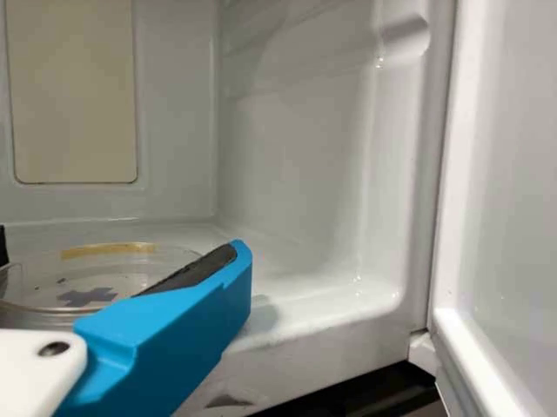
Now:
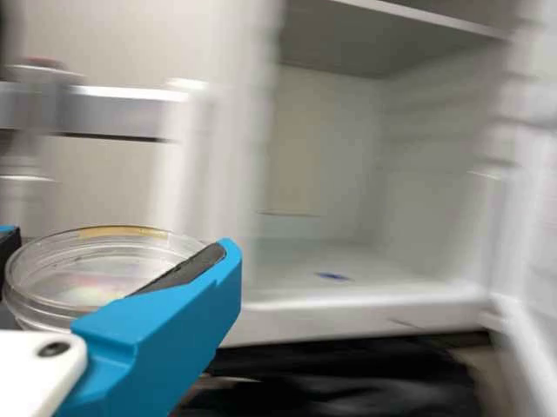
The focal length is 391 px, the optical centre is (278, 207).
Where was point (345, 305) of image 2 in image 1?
out of view
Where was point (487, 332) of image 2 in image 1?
[416, 372]
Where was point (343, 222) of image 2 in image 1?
[178, 190]
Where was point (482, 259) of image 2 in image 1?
[395, 231]
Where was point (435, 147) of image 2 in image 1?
[300, 35]
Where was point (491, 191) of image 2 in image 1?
[401, 93]
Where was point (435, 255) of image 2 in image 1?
[315, 230]
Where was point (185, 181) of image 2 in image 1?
out of view
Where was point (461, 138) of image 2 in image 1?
[340, 5]
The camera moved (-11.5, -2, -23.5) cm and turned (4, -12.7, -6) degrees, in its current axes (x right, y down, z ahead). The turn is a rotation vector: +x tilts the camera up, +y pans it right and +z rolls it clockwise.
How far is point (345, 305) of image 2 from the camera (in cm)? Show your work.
Match in image 1: out of view, so can't triangulate
Estimated depth: about 36.3 cm
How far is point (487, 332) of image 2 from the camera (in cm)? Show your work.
Match in image 1: (416, 372)
Lens distortion: small
Corrected for the turn = (416, 372) rotated by (-4, 12.7, 6) degrees = (508, 447)
Disparity in y = 447 - 332 = 115 px
Pixels from centre = 447 - 207 = 240 px
Depth = (focal length * move down - pixels from centre * move ahead) / disparity = (391 * (-2) - 240 * (-23.5)) / 115 = (-782 - (-5640)) / 115 = 4858 / 115 = 42.2 cm
